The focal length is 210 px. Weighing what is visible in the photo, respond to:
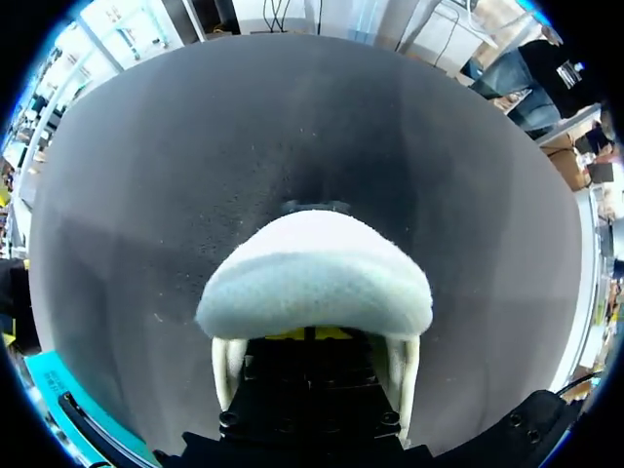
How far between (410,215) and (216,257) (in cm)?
15.7

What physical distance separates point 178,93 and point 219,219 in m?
0.178

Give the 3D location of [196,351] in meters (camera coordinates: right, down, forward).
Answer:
(-0.099, 0.097, 0.139)

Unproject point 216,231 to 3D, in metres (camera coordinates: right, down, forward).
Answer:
(-0.072, -0.005, 0.148)

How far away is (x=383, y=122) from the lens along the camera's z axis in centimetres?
16.0

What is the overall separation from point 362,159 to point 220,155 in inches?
4.66

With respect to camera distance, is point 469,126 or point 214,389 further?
point 469,126

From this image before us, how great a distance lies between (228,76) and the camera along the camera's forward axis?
0.530 ft

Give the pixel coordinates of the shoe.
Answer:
[312, 274]

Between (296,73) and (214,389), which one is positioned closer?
(214,389)

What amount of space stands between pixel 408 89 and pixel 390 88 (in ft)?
0.078

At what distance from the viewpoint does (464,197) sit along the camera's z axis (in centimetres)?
15.6

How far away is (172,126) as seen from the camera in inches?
6.12

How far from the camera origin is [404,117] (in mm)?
161

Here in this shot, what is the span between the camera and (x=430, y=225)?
153mm

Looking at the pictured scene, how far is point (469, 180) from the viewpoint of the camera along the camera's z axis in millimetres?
158

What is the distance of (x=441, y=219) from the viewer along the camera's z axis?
0.503 ft
